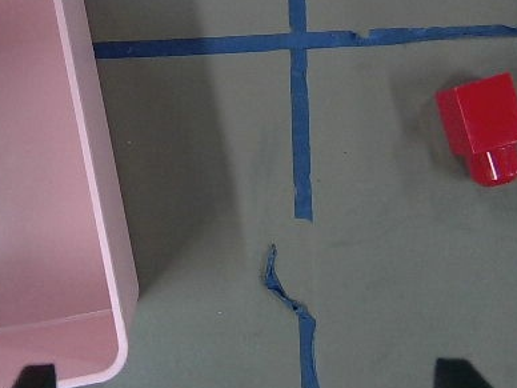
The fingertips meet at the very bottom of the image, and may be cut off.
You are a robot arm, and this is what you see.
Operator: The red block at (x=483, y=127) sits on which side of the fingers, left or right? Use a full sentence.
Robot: Relative to the gripper, the red block at (x=483, y=127) is on the right.
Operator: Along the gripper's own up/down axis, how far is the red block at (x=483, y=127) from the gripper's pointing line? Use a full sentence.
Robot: In the end effector frame, the vertical misalignment between the approach axis and the red block at (x=483, y=127) is 5.2 cm up.
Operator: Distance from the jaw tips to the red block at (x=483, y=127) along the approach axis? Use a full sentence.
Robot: The red block at (x=483, y=127) lies ahead of the gripper tips, along the gripper axis, by 17.1 cm.
